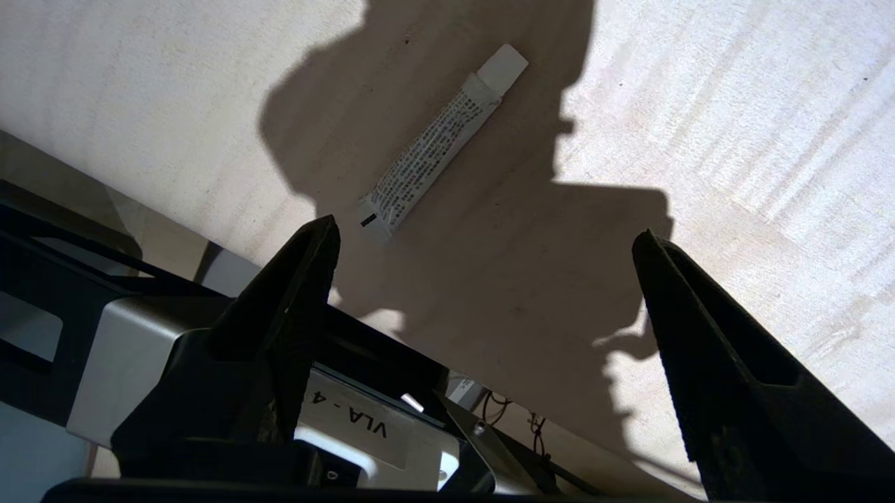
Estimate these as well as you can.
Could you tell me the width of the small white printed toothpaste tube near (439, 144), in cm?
1.2 cm

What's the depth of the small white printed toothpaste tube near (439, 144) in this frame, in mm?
137 mm

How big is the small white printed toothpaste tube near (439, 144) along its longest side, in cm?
7.5 cm

